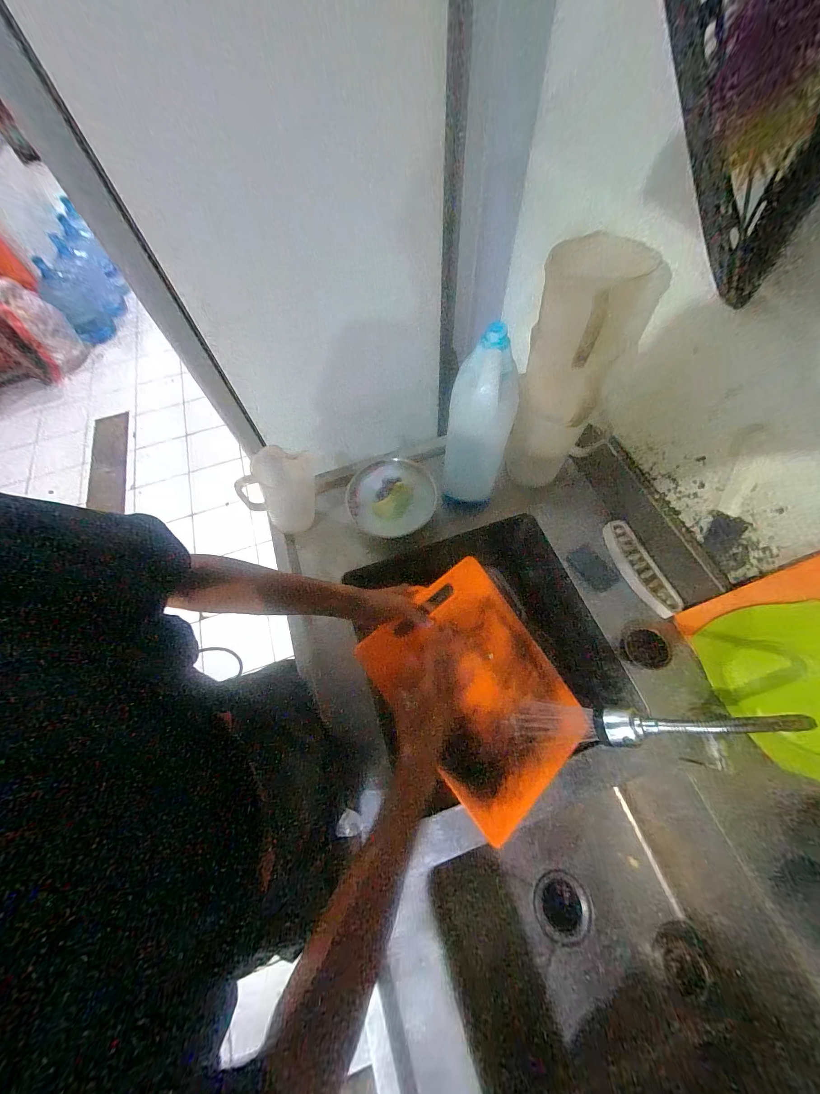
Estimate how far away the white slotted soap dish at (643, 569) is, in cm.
70.2
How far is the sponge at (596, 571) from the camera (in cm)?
72.7
